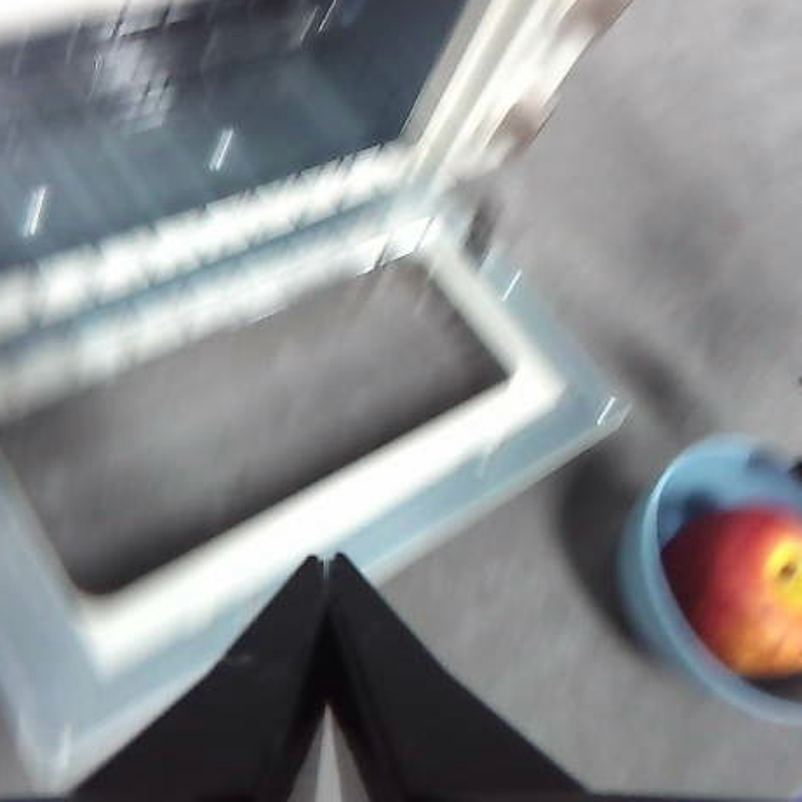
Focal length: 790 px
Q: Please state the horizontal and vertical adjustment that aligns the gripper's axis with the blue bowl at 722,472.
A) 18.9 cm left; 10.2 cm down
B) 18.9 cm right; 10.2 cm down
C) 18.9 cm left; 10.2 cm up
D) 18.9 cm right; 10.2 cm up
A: B
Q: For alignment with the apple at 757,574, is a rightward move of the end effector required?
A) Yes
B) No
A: A
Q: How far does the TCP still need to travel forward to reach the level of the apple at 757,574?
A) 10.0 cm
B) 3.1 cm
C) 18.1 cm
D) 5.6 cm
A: C
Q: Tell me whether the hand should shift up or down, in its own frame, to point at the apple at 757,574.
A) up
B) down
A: B
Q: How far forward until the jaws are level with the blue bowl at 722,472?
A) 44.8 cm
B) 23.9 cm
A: B
